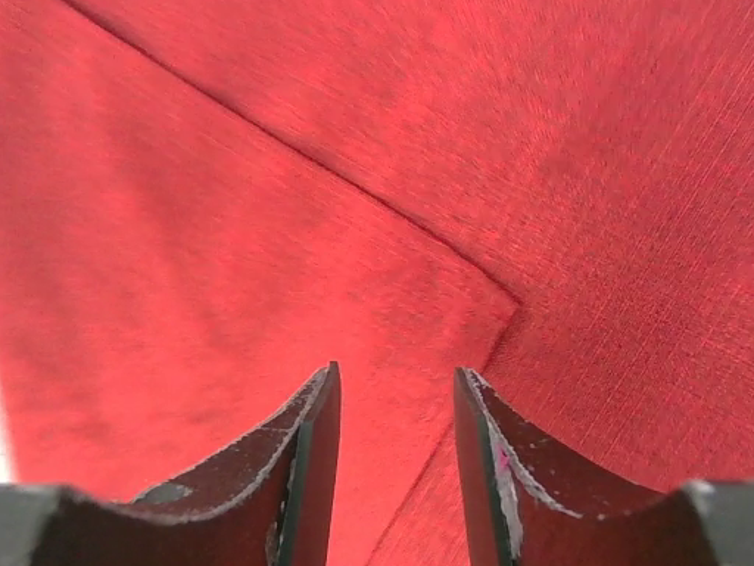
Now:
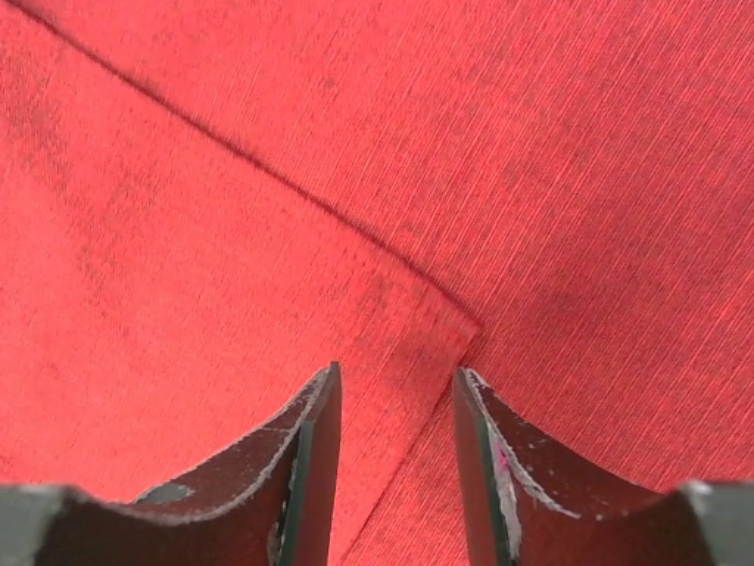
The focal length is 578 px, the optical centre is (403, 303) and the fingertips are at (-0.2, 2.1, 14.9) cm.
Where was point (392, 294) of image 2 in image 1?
[441, 276]
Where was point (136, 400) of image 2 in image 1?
[217, 374]
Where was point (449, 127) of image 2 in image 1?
[492, 131]
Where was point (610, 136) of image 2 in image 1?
[633, 135]
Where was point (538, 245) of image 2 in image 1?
[570, 231]
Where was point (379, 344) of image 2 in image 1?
[430, 320]
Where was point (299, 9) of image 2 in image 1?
[359, 32]
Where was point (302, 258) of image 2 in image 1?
[362, 246]
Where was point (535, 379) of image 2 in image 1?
[568, 350]
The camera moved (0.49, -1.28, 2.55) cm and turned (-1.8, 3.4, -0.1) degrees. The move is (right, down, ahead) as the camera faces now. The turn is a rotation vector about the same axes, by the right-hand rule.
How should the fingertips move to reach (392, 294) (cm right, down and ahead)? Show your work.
In image 1: (441, 276)
Lens distortion: small
Corrected for the turn = (441, 276) rotated by (1.8, -3.4, 0.1) degrees = (407, 258)
Disparity in y = 258 - 294 = -36 px
Pixels from centre = 258 - 303 = -45 px
Depth = (focal length * move down - pixels from centre * move ahead) / disparity = (578 * (-1.28) - (-45) * 2.55) / (-36) = (-739.84 - (-114.75)) / (-36) = -625.09 / (-36) = 17.4 cm
Right of the camera = (x - centre x) * depth / focal length = (392 - 403) * 17.4 / 578 = -0.3 cm
Down from the camera = (y - centre y) * depth / focal length = (294 - 303) * 17.4 / 578 = -0.3 cm
Offset = (right, down, depth) - fingertips = (-0.3, -0.3, 17.4) - (-0.2, 2.1, 14.9) = (-0.1, -2.4, 2.5) cm
Would closing now pinch that exact spot? no
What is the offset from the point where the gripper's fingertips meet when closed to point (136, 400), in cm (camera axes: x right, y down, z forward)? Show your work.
In image 1: (217, 374)
Lens distortion: small
Corrected for the turn = (217, 374) rotated by (1.8, -3.4, 0.1) degrees = (179, 357)
Disparity in x = 179 - 136 = 43 px
Pixels from centre = 179 - 403 = -224 px
Depth = (focal length * move right - pixels from centre * move ahead) / disparity = (578 * 0.49 - (-224) * 2.55) / 43 = (283.22 - (-571.2)) / 43 = 854.42 / 43 = 19.9 cm
Right of the camera = (x - centre x) * depth / focal length = (136 - 403) * 19.9 / 578 = -9.2 cm
Down from the camera = (y - centre y) * depth / focal length = (400 - 303) * 19.9 / 578 = 3.3 cm
Offset = (right, down, depth) - fingertips = (-9.2, 3.3, 19.9) - (-0.2, 2.1, 14.9) = (-9.0, 1.2, 5.0) cm
Would closing now pinch that exact spot? no
